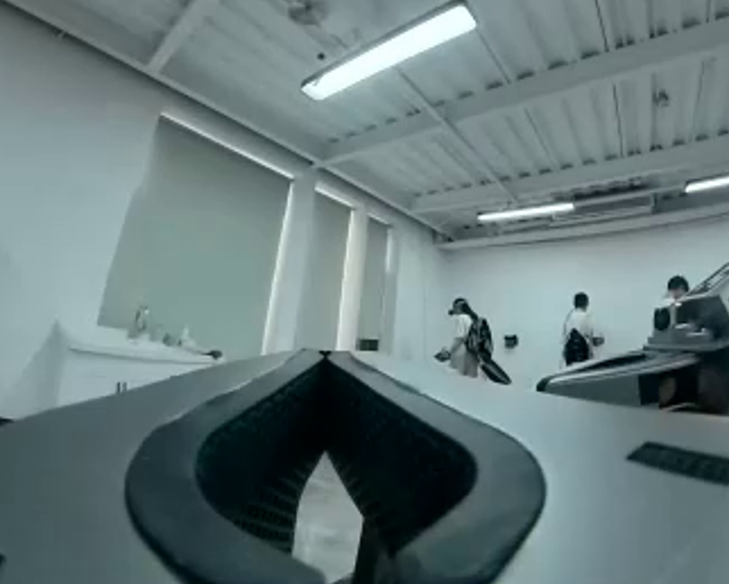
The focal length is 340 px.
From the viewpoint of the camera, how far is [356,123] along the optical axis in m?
2.85

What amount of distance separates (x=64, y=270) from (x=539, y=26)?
3.46 meters

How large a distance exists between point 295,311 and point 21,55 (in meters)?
3.20

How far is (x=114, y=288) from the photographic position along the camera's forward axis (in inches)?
83.13

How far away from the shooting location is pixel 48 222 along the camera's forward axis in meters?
1.67

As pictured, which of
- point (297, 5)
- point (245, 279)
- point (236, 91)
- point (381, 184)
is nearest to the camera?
point (297, 5)

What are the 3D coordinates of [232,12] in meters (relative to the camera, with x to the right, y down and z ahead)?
(-0.826, -1.714, 1.532)

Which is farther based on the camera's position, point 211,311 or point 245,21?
point 211,311

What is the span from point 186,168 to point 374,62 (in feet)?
5.92

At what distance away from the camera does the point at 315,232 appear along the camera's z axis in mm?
3696

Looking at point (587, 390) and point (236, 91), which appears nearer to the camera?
point (587, 390)

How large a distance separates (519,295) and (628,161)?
7.777 ft

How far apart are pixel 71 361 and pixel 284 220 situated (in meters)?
2.29

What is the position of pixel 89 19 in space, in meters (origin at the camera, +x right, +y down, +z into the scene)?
(-1.955, -1.776, 1.387)

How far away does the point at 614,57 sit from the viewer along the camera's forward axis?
1.64 m

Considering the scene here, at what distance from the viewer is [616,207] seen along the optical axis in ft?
12.45

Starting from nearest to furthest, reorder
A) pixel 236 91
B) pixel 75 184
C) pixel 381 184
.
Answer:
pixel 75 184
pixel 236 91
pixel 381 184

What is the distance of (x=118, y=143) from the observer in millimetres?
1954

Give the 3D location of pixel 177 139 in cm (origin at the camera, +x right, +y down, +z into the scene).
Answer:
(-155.4, -119.1, 234.1)

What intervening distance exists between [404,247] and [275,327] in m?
2.27

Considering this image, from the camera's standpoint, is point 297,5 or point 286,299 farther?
point 286,299

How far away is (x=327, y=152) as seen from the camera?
3260mm

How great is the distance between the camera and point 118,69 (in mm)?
1809
